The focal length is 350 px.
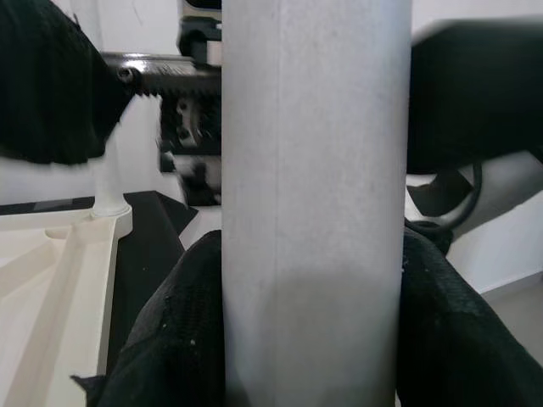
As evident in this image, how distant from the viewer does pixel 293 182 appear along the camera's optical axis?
6.1 centimetres

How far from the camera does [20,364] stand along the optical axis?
27.4 cm

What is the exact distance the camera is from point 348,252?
0.200ft

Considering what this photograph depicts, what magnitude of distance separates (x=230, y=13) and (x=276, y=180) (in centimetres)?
3.4

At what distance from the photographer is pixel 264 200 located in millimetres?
62

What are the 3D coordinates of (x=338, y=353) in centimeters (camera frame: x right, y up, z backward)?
(1.1, -2.7, -6.2)

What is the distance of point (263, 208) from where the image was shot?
62mm

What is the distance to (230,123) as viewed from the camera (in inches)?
2.58

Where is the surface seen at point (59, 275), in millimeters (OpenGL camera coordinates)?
(-242, -82, -383)

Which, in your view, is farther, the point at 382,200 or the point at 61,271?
the point at 61,271

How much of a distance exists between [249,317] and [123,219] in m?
0.51

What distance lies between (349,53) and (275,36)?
13 mm

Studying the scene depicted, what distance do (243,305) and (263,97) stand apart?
3.9cm

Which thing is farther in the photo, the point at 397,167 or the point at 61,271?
the point at 61,271

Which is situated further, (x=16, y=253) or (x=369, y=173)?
(x=16, y=253)

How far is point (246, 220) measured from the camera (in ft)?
0.21

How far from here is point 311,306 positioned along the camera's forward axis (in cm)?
6.1

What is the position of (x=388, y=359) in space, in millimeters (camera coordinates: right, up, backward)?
(22, -30, -66)

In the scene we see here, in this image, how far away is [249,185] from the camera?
2.49 inches

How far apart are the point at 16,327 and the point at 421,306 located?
1.239 feet

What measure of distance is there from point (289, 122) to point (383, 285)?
0.03 meters
